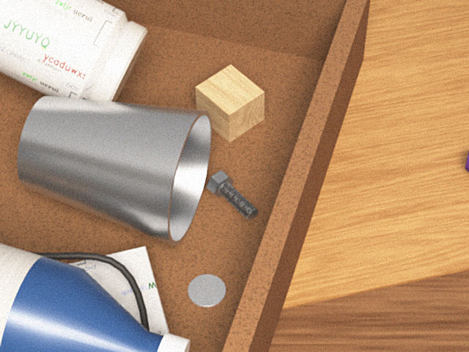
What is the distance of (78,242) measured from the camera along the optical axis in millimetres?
724

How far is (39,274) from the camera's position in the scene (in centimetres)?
56.9

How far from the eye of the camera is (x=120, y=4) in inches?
33.30

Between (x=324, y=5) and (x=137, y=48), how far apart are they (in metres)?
0.148

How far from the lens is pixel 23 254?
58.3 cm

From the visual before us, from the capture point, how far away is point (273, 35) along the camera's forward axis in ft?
2.696

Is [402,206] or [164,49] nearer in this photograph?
[402,206]

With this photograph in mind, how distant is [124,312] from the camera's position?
0.581 meters

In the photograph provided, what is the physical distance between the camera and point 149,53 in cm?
83.4

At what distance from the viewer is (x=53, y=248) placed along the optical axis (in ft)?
2.367

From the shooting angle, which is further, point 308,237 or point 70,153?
point 308,237

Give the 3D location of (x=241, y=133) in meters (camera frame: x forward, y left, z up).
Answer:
(0.781, -0.005, 0.030)

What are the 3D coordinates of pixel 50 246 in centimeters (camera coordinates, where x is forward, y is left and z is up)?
(72.2, 12.2, -4.6)

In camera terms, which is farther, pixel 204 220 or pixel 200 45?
pixel 200 45

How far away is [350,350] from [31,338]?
0.709 feet

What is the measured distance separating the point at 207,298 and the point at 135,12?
263 mm

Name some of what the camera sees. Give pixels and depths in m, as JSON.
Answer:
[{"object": "bolt", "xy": [226, 190], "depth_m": 0.736}, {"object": "cup", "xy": [119, 161], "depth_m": 0.668}]

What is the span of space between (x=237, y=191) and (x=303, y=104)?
102mm
